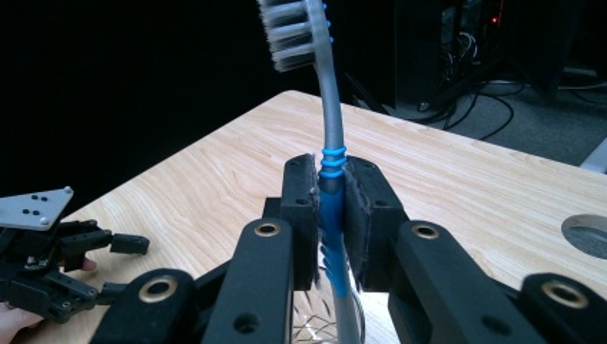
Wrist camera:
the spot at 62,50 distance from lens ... 25 in
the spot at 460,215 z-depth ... 12 in
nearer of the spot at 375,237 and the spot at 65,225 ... the spot at 375,237
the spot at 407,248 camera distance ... 3 in
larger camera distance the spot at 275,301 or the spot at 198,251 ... the spot at 198,251
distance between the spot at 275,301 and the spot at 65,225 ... 15 in
